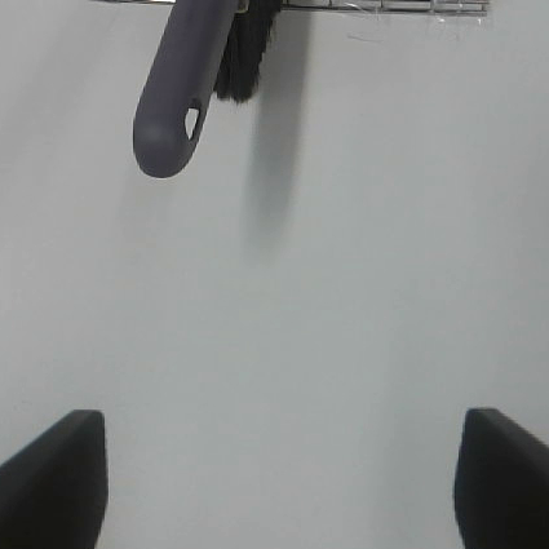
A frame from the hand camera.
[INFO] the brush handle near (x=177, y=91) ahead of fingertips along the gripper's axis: 21.4 centimeters
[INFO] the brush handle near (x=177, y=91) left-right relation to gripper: left
